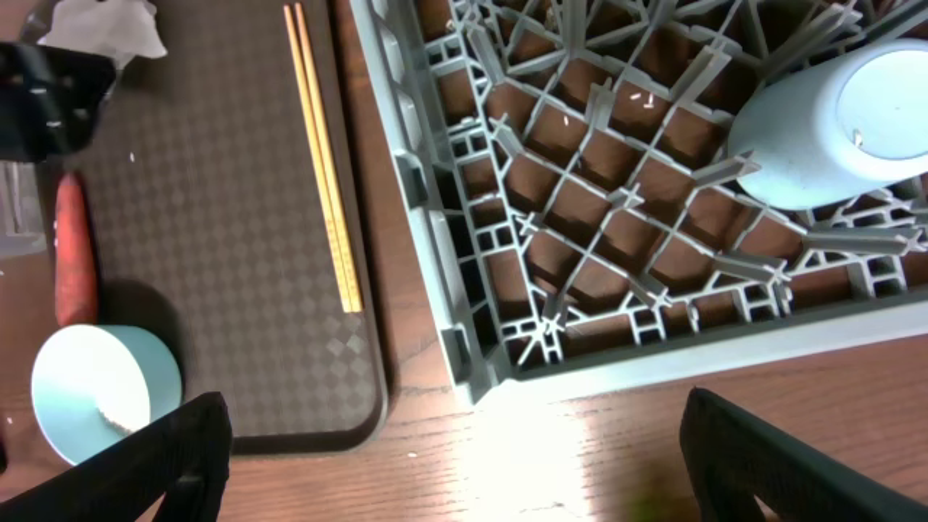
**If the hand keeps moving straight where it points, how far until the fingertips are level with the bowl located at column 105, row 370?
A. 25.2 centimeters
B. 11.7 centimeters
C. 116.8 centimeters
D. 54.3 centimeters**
A

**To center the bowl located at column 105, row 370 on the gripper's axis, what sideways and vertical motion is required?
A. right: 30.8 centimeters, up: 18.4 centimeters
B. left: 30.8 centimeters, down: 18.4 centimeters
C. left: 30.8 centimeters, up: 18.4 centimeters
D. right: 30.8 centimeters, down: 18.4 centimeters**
B

